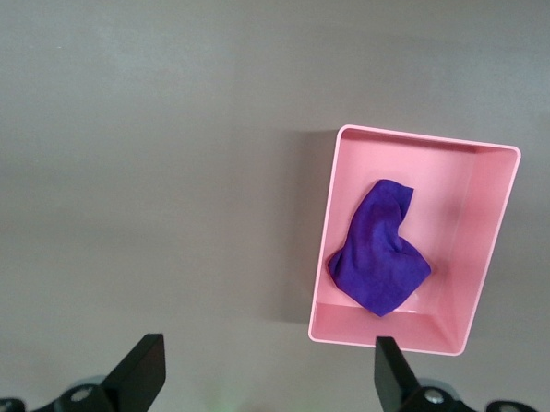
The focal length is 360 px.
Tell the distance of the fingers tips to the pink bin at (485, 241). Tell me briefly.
About 44.3 cm.
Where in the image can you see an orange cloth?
This image doesn't seem to have an orange cloth in it.
